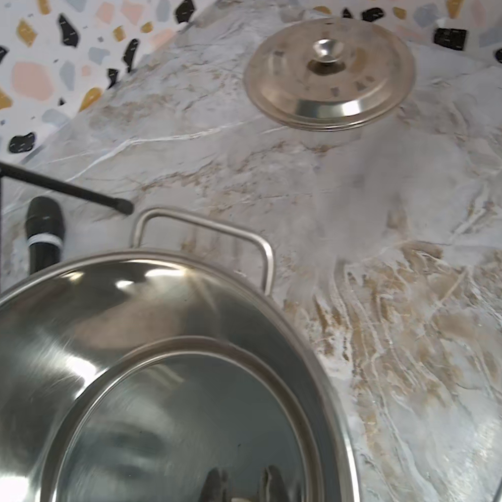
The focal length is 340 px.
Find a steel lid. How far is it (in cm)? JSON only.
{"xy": [328, 72], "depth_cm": 52.4}
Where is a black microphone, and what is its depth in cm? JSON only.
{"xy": [45, 219], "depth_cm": 41.9}
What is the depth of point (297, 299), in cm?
38.1
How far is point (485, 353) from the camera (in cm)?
33.8
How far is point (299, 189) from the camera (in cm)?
45.0
